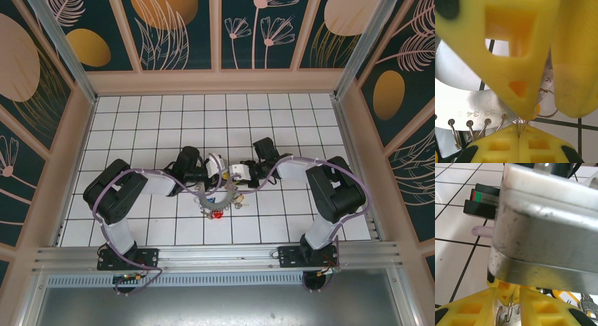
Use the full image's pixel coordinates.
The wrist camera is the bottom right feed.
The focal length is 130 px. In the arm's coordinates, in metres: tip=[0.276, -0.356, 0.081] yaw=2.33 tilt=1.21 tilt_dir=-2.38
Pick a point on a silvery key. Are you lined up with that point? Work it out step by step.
Silvery key: at (591, 309)
Where the gripper would land, going straight down: (508, 294)
Error right in the image ≈ 0.094 m
Error up in the image ≈ 0.010 m, after correcting for the viewing angle (in raw pixels, the point is below the landing spot)
Image right, in the arm's axes = (cos(yaw), sin(yaw)) = (cos(2.33), sin(2.33)) = (-0.688, 0.725)
Image up, in the arm's axes = (-sin(yaw), cos(yaw)) = (-0.725, -0.688)
Move = error right * image right + error up * image up = 0.094 * (-0.688, 0.725) + 0.010 * (-0.725, -0.688) = (-0.072, 0.061) m
Target = tip + move = (0.276, -0.356) + (-0.072, 0.061) = (0.204, -0.295) m
Length of the move = sqrt((-0.072)^2 + 0.061^2) = 0.094 m
Lined up (within 0.02 m)? 0.094 >= 0.02, so no
